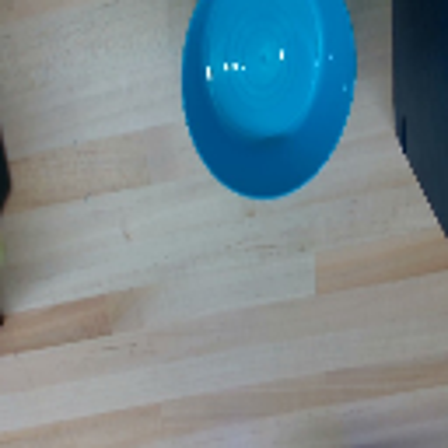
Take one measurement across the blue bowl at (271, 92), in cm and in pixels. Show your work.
True span ~ 11.2 cm
Edges: (183, 99), (351, 99)
Apparent span = 351 - 183 = 168 px
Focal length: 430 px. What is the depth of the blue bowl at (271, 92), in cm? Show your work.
Depth = focal length * true span / apparent span = 430 * 11.2 / 168 = 28.7 cm
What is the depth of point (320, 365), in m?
0.394
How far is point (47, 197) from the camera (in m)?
0.336
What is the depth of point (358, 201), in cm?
33.8
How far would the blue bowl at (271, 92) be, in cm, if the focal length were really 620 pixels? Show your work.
Depth = focal length * true span / apparent span = 620 * 11.2 / 168 = 41.3 cm
